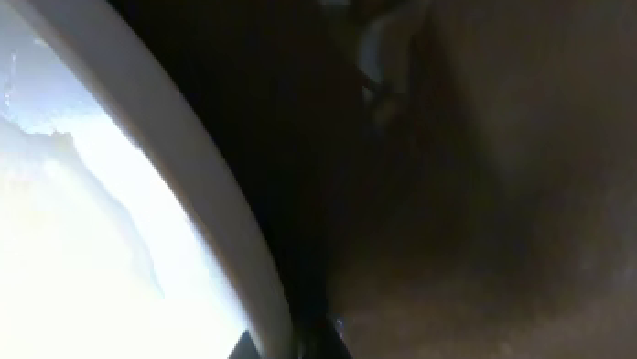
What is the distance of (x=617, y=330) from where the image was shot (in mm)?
78

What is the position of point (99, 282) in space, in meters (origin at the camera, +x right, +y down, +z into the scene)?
(-0.040, 0.019, 0.109)

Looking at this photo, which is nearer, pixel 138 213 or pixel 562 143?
pixel 562 143

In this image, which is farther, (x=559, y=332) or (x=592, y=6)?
(x=559, y=332)

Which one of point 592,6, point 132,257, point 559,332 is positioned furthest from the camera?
point 132,257

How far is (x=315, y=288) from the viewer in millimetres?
96

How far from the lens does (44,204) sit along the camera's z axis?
0.104 meters

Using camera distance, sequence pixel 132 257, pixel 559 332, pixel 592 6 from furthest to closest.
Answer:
pixel 132 257 → pixel 559 332 → pixel 592 6

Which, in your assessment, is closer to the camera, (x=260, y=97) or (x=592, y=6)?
(x=592, y=6)

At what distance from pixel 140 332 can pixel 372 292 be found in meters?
0.047

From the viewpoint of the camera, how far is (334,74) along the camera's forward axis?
7.6 centimetres

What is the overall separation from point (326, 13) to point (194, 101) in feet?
0.086

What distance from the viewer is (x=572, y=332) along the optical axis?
8.1 cm

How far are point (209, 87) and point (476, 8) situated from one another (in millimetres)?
39

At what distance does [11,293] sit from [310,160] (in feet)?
0.255

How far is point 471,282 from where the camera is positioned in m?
0.084

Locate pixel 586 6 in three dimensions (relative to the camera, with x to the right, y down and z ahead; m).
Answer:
(0.027, -0.018, 0.061)

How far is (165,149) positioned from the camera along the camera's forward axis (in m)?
0.074

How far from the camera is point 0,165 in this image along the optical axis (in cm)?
10.4

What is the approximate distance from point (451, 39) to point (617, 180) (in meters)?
0.025

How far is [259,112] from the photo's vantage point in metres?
0.083

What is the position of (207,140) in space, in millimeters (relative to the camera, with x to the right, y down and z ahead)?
(-15, -5, 81)
